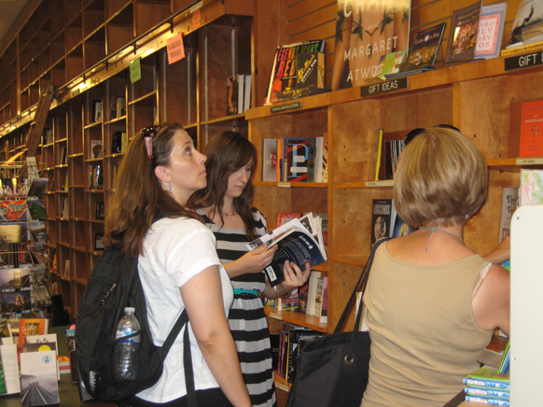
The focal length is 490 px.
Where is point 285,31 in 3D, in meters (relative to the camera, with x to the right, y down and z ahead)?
(0.09, -1.16, 3.28)

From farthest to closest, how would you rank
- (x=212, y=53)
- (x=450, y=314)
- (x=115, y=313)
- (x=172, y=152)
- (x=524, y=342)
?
(x=212, y=53)
(x=172, y=152)
(x=115, y=313)
(x=450, y=314)
(x=524, y=342)

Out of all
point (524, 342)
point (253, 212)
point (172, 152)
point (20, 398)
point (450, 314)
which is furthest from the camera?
point (253, 212)

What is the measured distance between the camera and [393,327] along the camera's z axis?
1.15 meters

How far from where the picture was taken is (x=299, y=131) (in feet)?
10.3

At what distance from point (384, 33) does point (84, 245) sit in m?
6.02

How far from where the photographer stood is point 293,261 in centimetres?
215

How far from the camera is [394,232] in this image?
2.32 m

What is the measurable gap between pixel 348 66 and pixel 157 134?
4.53 ft

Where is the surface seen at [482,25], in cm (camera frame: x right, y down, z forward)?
(81, -68, 186)

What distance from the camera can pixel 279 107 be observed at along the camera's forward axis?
2.76 meters

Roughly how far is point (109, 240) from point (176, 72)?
3130 mm

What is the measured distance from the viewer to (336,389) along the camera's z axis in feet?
4.19

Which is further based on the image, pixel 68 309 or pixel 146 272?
pixel 68 309

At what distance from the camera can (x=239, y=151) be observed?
237 cm

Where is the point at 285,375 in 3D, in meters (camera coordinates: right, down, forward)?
(0.08, 1.01, 2.84)

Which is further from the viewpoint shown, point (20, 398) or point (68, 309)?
point (68, 309)

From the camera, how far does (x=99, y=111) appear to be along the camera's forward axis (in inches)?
263

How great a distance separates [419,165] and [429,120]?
129 cm

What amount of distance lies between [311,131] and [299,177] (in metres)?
0.41

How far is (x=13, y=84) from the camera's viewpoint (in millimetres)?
10723

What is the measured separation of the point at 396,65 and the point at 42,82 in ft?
25.8

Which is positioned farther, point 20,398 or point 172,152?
point 20,398
